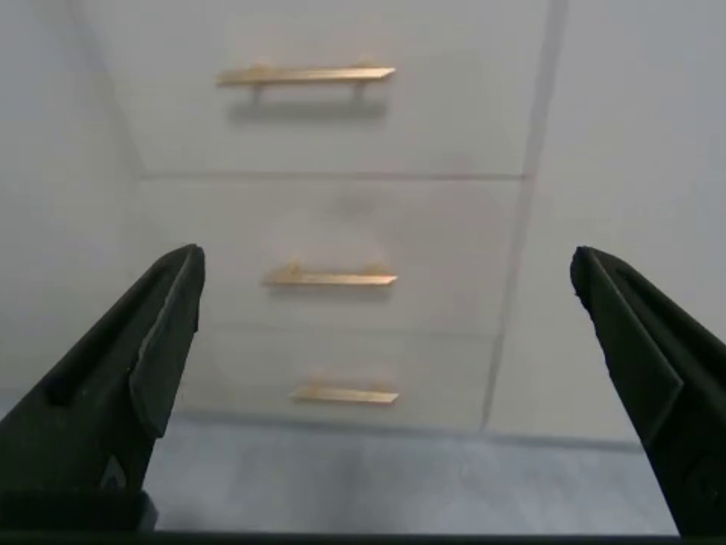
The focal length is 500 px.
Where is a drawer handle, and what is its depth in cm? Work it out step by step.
Location: (260, 74)
Endpoints: (218, 75), (389, 75)
Apparent size = 389 - 218 = 171 px
Physical size ≈ 15.3 cm
Depth = focal length × physical size / apparent size = 500 × 15.3 / 171 = 44.7 cm
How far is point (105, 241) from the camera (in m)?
0.611
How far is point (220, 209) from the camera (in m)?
0.552
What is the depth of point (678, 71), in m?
0.394
